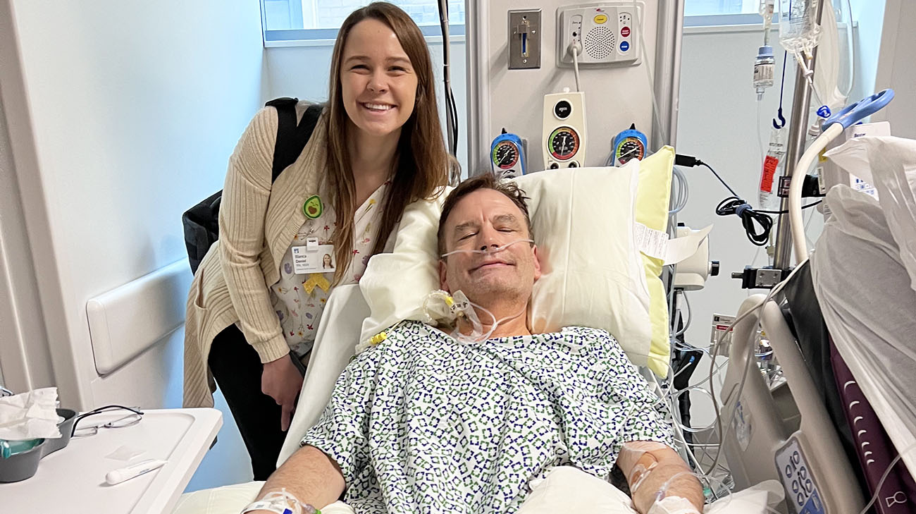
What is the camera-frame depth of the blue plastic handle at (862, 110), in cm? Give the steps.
Edge pixels: (821, 130), (894, 93)
Real size across the view ~ 16.7 cm
Size in pixels = sqrt((894 - 821)**2 + (130 - 93)**2) = 82 px
Focal length ~ 650 px
Distance from the camera = focal length * real size / size in pixels = 650 * 16.7 / 82 = 132.4 cm
